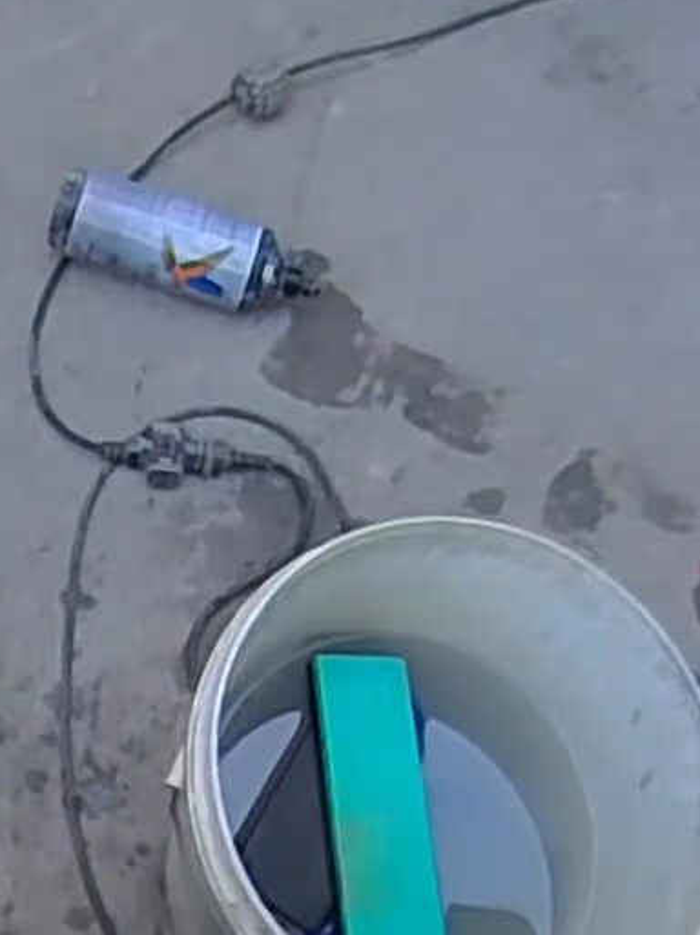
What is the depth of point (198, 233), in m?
1.28
